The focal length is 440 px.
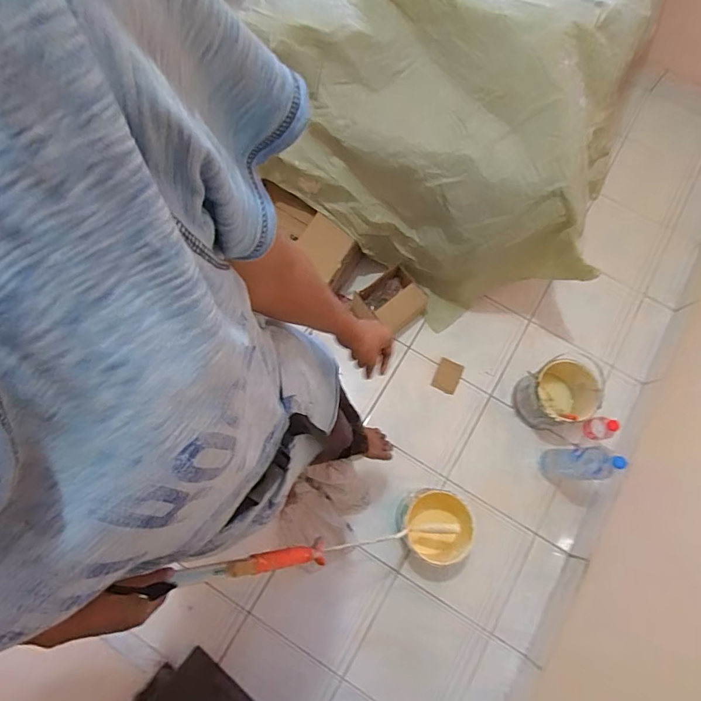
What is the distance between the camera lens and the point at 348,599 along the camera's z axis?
1307 mm

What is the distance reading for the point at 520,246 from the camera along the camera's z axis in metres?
1.183

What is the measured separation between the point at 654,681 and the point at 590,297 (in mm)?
1263

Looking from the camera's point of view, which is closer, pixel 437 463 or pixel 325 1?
pixel 325 1

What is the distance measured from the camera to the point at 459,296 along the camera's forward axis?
5.019ft

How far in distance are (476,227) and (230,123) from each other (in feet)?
3.475

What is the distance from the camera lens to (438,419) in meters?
1.464

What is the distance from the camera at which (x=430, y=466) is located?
4.649 feet

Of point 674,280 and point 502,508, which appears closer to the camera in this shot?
point 502,508

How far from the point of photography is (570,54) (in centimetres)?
95.4

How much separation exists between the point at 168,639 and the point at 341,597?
0.497 metres

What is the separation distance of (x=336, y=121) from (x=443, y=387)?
0.859 metres

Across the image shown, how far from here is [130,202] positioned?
167 millimetres

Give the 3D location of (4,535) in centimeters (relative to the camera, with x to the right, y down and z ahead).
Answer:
(-16.1, 8.6, 20.7)

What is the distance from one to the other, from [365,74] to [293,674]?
1.629 metres

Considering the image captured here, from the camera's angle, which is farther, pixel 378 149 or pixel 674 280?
pixel 674 280

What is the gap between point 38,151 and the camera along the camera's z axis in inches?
5.75

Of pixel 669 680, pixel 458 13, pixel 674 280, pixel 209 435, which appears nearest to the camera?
pixel 209 435

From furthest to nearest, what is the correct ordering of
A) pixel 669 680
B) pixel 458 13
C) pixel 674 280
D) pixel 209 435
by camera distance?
pixel 674 280
pixel 669 680
pixel 458 13
pixel 209 435

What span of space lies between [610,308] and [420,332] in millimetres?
810

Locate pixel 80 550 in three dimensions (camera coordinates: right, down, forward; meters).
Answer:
(-0.130, 0.096, 0.213)

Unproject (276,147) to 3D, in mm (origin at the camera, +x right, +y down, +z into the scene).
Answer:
(-43, -117, 255)

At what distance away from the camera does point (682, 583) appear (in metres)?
1.370
